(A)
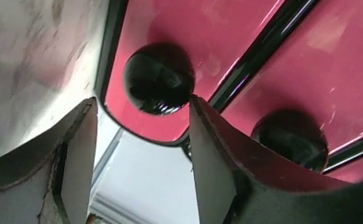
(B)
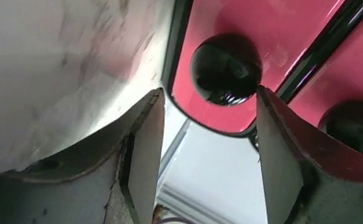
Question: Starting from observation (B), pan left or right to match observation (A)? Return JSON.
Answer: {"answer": "right"}

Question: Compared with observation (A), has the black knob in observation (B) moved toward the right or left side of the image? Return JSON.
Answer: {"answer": "right"}

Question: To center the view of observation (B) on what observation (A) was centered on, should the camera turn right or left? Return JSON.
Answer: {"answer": "right"}

